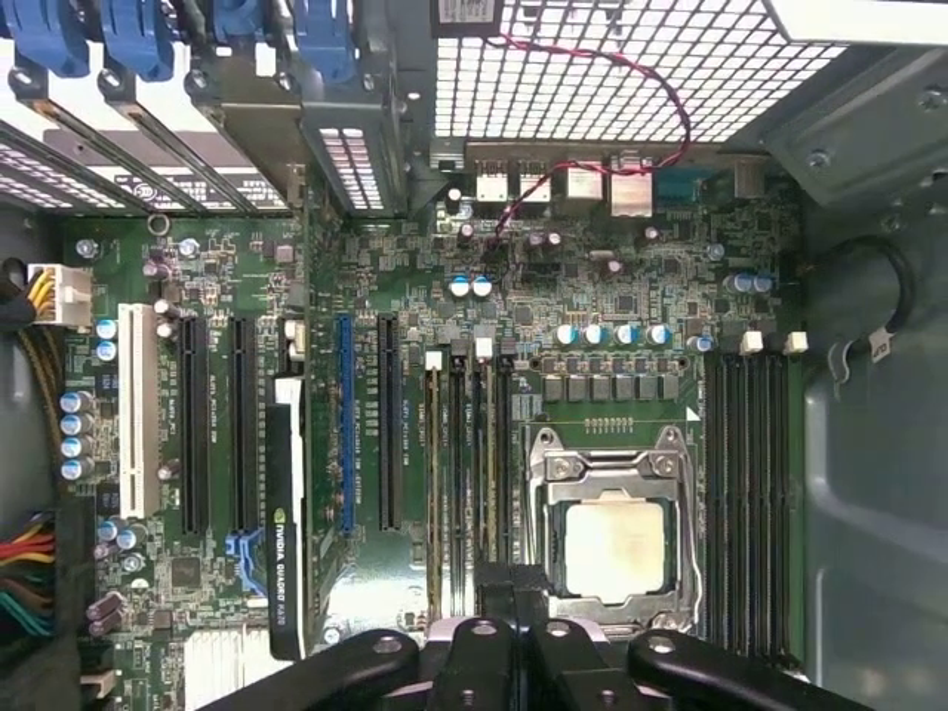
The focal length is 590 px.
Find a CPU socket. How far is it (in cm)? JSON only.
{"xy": [615, 541], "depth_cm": 25.2}
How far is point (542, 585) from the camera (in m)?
0.140
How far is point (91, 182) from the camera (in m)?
0.204
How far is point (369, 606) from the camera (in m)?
0.252
